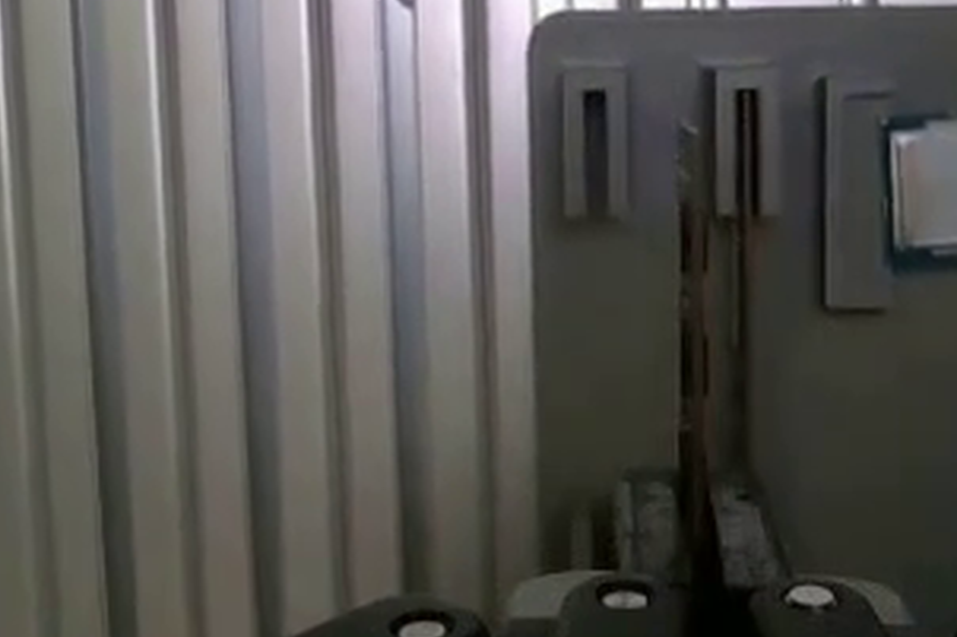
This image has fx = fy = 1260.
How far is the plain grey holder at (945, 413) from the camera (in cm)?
32.6
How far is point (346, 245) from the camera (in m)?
0.325
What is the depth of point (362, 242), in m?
0.325
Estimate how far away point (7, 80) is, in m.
0.319
